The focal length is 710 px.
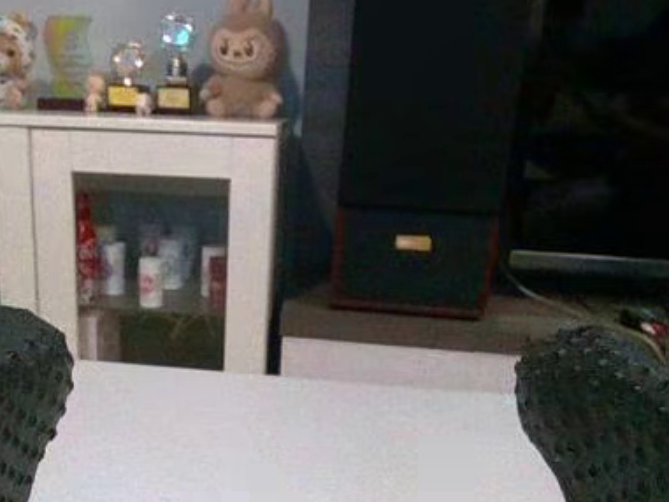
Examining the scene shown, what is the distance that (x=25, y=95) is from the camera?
1174mm

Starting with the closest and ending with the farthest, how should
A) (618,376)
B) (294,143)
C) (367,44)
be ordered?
1. (618,376)
2. (367,44)
3. (294,143)

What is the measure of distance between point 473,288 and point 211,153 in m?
0.42

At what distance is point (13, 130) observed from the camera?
966 mm

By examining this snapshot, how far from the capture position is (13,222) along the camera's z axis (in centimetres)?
99.0

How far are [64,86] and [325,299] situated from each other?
1.929 feet

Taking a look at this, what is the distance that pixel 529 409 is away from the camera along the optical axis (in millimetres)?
106

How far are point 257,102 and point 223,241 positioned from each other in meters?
0.28

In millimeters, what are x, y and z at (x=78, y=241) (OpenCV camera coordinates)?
(-383, -15, 1015)

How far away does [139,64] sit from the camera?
47.12 inches

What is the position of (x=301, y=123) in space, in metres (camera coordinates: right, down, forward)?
(-0.062, -0.223, 1.255)

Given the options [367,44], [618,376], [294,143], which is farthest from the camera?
[294,143]

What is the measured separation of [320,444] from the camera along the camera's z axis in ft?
1.34

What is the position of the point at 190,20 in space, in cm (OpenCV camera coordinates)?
(-25.5, -40.5, 123.2)

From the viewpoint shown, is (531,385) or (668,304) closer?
(531,385)

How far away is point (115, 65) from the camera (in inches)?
46.83

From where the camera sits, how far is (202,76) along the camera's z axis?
4.036 feet

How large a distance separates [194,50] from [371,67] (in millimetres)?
408

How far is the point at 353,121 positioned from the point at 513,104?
0.686 feet

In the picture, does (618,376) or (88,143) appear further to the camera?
(88,143)

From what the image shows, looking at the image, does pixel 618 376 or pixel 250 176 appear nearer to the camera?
pixel 618 376

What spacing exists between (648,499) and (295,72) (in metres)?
1.23

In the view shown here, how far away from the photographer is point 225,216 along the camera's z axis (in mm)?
1035
